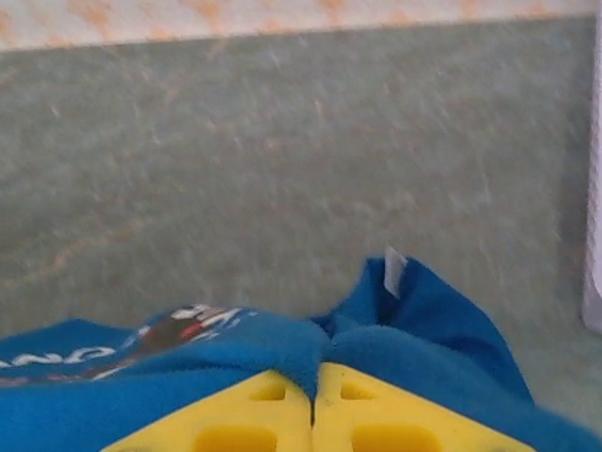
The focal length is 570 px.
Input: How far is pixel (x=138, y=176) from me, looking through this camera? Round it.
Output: 56cm.
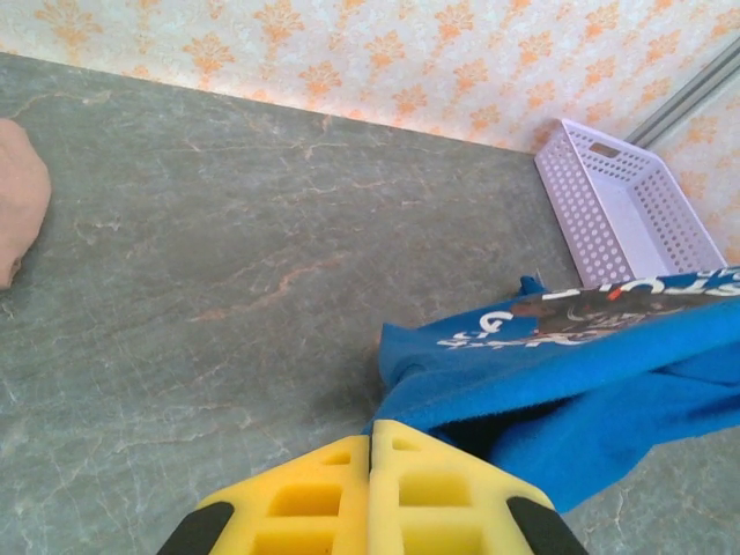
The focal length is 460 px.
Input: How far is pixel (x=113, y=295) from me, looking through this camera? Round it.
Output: 38cm.
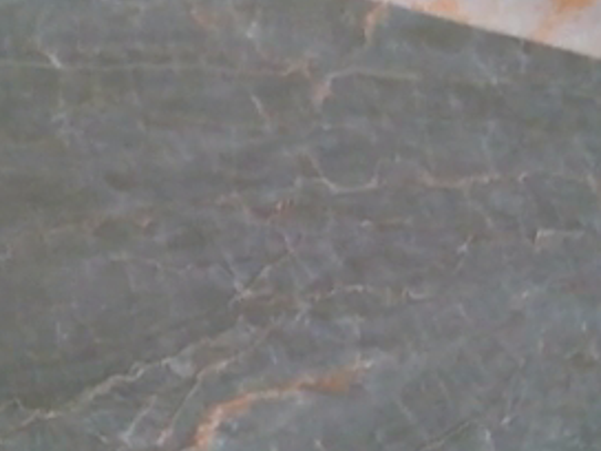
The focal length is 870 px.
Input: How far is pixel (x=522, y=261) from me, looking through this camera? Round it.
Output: 45cm.
